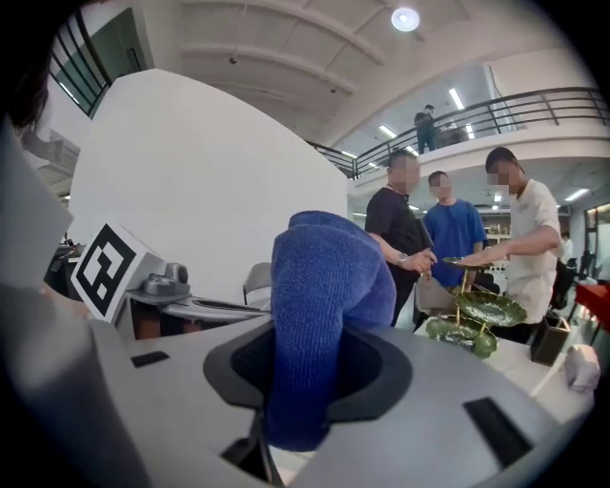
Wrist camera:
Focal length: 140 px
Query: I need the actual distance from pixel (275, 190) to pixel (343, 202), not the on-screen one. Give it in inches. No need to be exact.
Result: about 41 in
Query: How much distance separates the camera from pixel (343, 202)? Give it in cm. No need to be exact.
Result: about 208 cm
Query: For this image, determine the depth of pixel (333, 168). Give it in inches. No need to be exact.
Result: about 77 in
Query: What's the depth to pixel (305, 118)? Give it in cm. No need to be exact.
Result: about 492 cm
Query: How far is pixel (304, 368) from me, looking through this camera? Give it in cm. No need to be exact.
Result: about 7 cm
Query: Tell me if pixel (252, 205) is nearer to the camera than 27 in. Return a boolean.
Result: false
